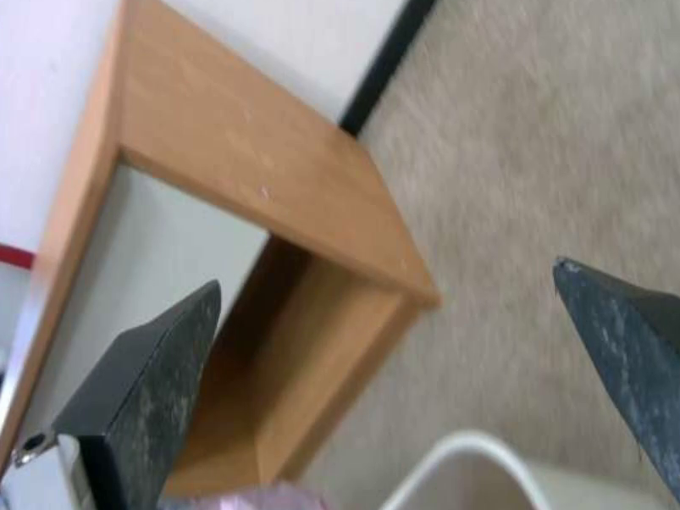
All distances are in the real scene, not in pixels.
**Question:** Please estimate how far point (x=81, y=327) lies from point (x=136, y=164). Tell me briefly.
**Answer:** Taking depth into account, point (x=81, y=327) and point (x=136, y=164) are 160mm apart.

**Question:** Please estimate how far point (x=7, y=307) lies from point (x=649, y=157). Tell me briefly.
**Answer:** Taking depth into account, point (x=7, y=307) and point (x=649, y=157) are 1308mm apart.

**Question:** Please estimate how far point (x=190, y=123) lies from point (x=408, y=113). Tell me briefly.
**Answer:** Taking depth into account, point (x=190, y=123) and point (x=408, y=113) are 445mm apart.

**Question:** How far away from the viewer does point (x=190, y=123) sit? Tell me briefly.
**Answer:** The z-distance from the camera to point (x=190, y=123) is 433mm.

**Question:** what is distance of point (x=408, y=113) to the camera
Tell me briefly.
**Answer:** In this image, the depth of point (x=408, y=113) is roughly 761mm.

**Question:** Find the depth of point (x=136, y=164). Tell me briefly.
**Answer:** The depth of point (x=136, y=164) is 352mm.

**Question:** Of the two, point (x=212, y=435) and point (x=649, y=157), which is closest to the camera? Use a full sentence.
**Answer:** Measured from the camera, the closer of point (x=212, y=435) and point (x=649, y=157) is point (x=649, y=157).

